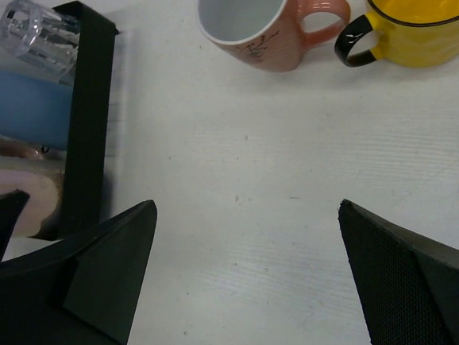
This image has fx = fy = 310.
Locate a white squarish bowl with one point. There isn't a white squarish bowl in this view.
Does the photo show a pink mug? yep
